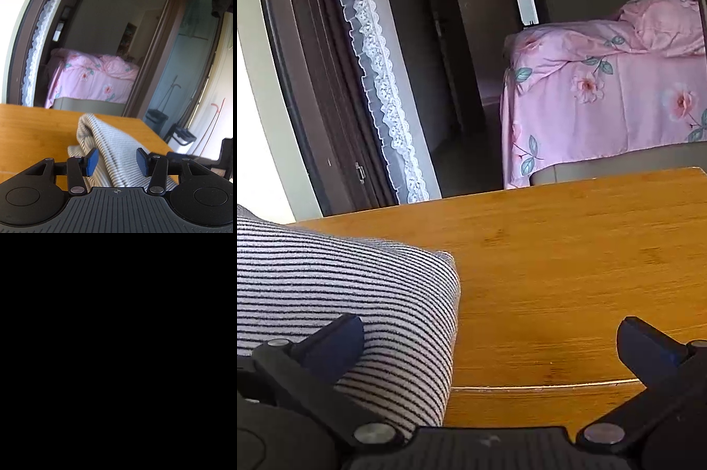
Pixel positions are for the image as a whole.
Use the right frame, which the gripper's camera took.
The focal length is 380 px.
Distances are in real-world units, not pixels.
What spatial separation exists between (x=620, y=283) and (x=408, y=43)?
2754 mm

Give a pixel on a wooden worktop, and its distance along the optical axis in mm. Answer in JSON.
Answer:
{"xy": [616, 250], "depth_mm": 272}

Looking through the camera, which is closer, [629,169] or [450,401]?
[450,401]

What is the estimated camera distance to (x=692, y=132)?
43.47 inches

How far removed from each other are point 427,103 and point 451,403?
2.832 m

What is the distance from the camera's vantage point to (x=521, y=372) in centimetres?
19.4

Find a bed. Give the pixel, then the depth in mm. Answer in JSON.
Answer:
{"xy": [610, 94], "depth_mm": 1092}

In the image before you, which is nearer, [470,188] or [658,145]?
[658,145]

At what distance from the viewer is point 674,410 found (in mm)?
61

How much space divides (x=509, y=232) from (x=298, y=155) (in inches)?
20.26

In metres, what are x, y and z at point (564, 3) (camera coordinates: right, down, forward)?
(0.754, -1.918, 2.768)

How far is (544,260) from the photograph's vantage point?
28.5cm

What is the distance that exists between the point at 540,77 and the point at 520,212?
874 millimetres

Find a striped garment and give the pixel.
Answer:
(318,287)

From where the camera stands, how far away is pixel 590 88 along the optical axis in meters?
1.094

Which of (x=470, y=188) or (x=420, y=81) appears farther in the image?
(x=420, y=81)

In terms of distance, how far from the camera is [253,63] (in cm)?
55.0

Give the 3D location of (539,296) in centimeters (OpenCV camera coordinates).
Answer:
(4.4, 4.0, 24.8)

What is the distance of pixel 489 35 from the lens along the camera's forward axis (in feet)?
12.352

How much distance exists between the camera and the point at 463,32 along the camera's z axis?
10.532 ft
